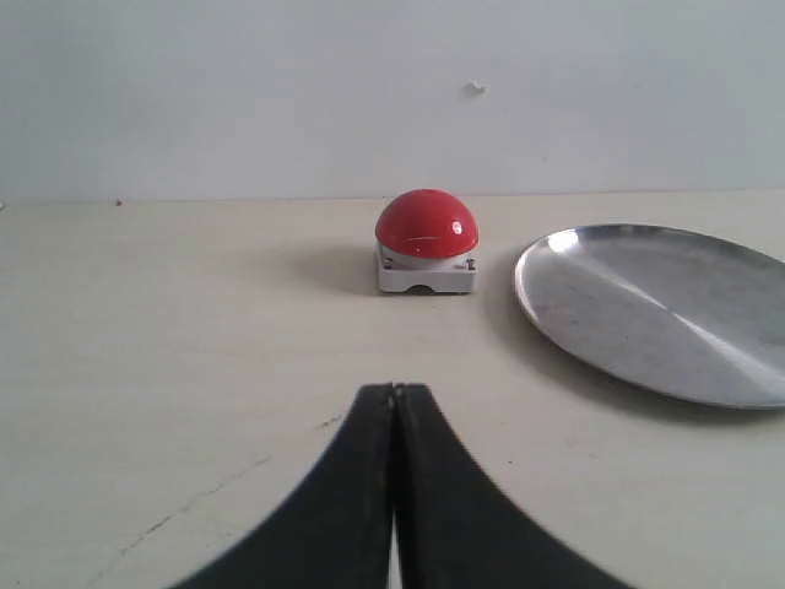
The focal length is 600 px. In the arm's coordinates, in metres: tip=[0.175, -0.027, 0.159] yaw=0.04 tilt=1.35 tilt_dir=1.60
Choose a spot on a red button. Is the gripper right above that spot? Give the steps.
Red button: pixel (426, 223)
Spot straight below the gripper: below the image
Offset right in the image ≈ 0.033 m
Offset up in the image ≈ 0.372 m
Image right, in the arm's axes = (cos(yaw), sin(yaw)) = (cos(0.04), sin(0.04)) = (0.999, 0.040)
Image up, in the arm's axes = (-sin(yaw), cos(yaw)) = (-0.040, 0.999)
Move = offset right × image right + offset up × image up = 0.033 × (0.999, 0.040) + 0.372 × (-0.040, 0.999) = (0.018, 0.373) m
Target = tip + move = (0.175, -0.027) + (0.018, 0.373) = (0.193, 0.346) m
Distance to move = √(0.018² + 0.373²) = 0.373 m
Lined up (within 0.02 m)? 0.373 ≥ 0.02, so no
